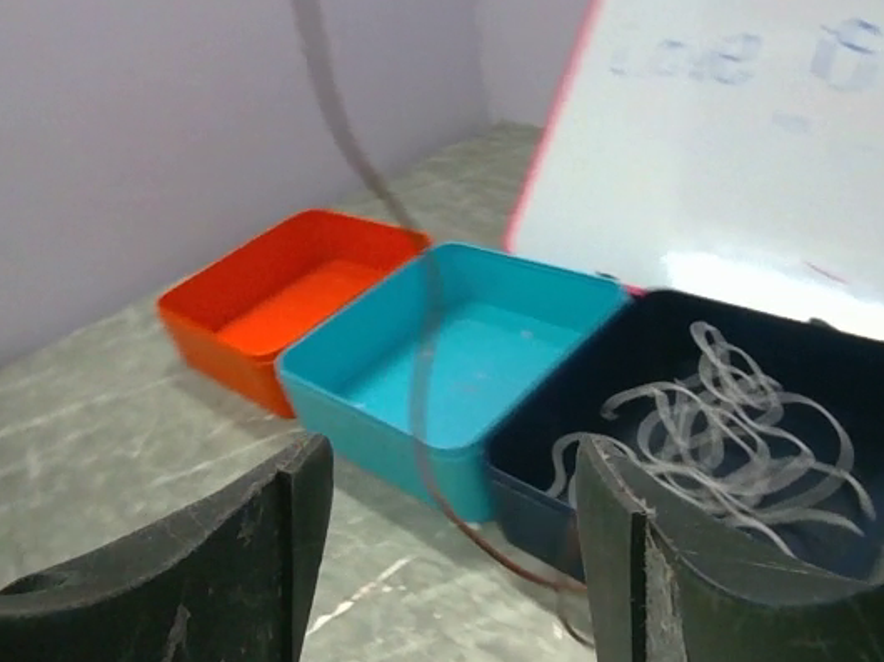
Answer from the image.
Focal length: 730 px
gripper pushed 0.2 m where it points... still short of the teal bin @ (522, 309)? Yes
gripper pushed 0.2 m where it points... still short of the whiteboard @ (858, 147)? Yes
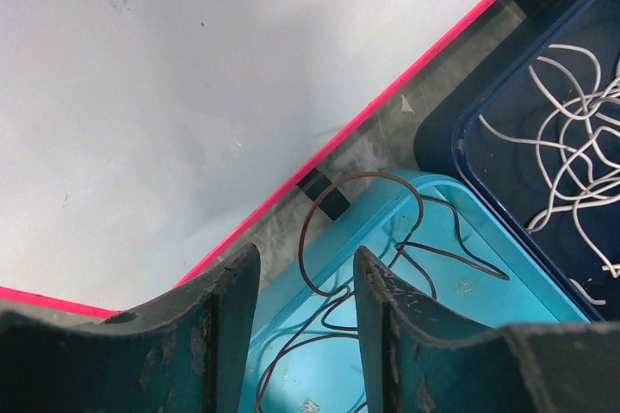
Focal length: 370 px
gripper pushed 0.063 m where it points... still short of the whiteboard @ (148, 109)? No
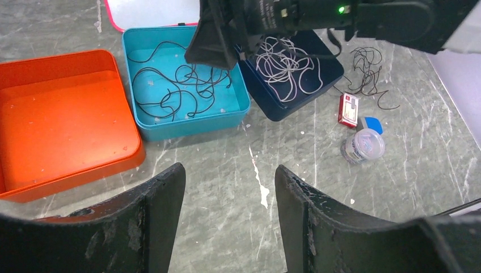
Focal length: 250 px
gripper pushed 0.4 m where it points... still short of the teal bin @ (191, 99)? No
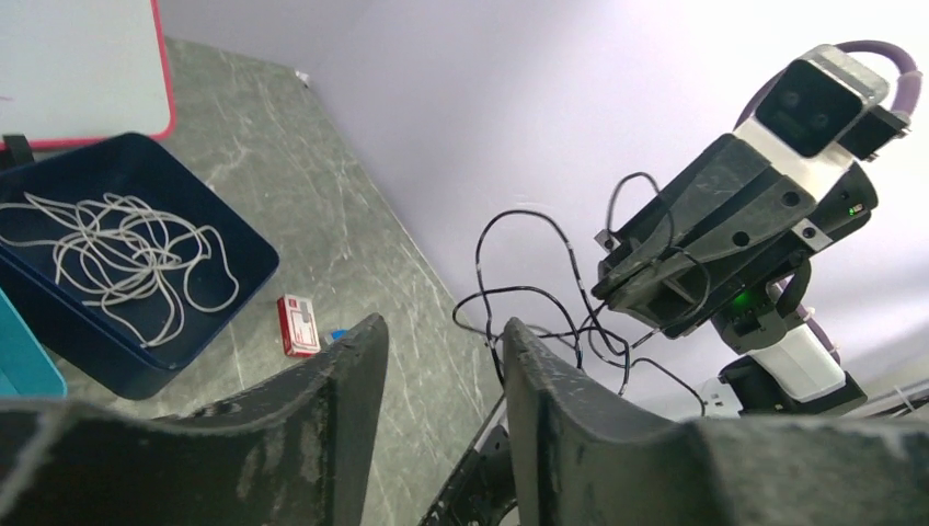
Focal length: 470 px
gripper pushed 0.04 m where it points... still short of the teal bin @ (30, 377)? Yes
